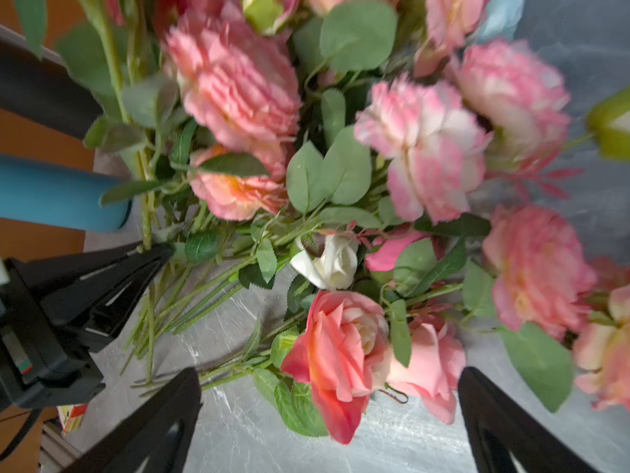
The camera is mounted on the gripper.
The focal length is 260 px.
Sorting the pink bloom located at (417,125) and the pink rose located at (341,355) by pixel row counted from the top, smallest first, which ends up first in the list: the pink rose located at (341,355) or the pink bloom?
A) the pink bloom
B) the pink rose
A

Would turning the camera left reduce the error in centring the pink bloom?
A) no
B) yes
A

